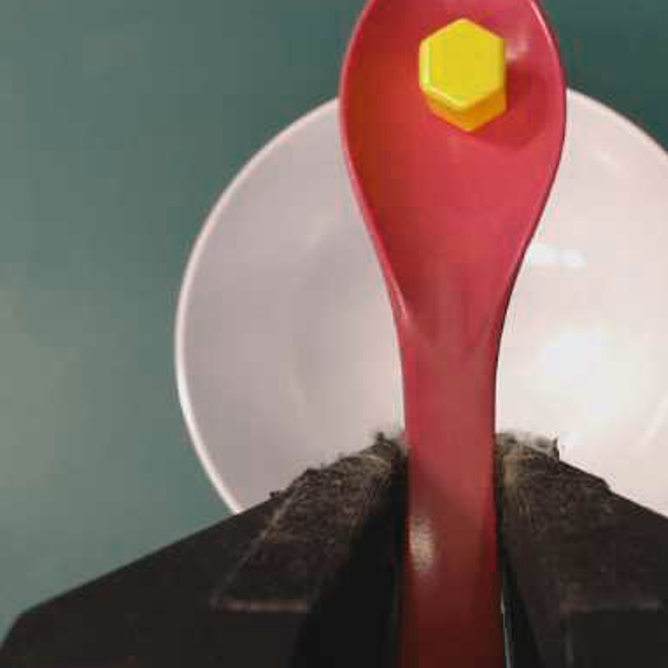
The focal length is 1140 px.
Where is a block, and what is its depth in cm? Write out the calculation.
Pixel: (465, 74)
Edge pixels: (419, 76), (505, 76)
Span in pixels = 505 - 419 = 86 px
Physical span ≈ 1.2 cm
Depth = focal length × physical span / span in pixels = 1140 × 1.2 / 86 = 15.9 cm
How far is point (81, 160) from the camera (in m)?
0.40
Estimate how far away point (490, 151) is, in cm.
16.7
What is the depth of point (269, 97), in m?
0.40
